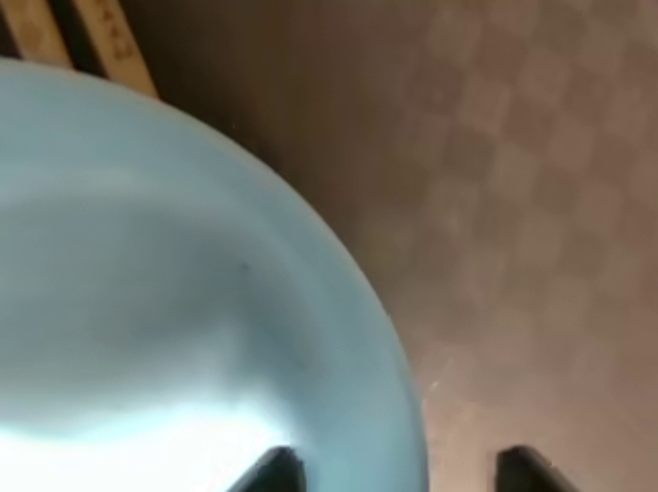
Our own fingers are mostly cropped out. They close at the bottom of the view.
(1) What distance separates the brown tray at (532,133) from the camera?
Solution: Roughly 162 millimeters
(2) Gripper aimed at the brown tray, within 25 millimeters? True or false?
Solution: False
(3) What's the left-right separation from the fingertips to the light-blue bowl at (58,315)?
Solution: Left 60 millimeters
(4) tcp to the light-blue bowl along the approach axis, how far
Solution: Roughly 31 millimeters
(5) wrist cam: the light-blue bowl above or below the jaws' center line, how far
Solution: Up 8 millimeters
